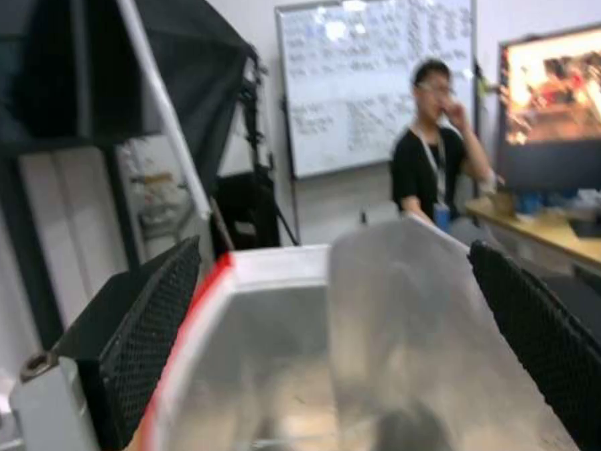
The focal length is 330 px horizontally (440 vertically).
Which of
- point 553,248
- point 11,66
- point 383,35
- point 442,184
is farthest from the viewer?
point 383,35

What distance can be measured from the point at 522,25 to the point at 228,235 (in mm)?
2602

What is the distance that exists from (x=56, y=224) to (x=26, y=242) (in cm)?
11.6

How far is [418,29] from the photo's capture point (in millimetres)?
2342

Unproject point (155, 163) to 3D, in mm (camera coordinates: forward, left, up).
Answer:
(2383, 1059, 336)

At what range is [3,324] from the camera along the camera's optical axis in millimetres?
702

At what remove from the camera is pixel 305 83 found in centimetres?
230.3

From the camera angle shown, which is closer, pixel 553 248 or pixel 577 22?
pixel 553 248

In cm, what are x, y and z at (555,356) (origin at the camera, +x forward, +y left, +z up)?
(8.0, -6.5, -2.5)

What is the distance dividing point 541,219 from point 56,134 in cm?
153.6

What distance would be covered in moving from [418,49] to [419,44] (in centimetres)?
2.5

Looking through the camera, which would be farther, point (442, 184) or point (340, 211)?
point (340, 211)

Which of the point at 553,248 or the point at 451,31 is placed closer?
the point at 553,248

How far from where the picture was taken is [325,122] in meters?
2.372

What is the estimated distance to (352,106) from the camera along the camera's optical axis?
7.791ft

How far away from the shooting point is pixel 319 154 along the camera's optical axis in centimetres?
240.8

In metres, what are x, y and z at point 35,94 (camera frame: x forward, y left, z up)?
(0.685, 0.552, 0.204)

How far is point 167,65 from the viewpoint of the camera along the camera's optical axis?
3.353 feet

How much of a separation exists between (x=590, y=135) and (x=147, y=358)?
1.320 metres

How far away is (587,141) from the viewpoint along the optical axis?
98.7cm

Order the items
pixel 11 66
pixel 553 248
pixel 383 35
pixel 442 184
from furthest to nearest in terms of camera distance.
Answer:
pixel 383 35, pixel 442 184, pixel 553 248, pixel 11 66

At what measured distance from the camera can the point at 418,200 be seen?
167.1cm

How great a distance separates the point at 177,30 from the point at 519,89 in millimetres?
1118
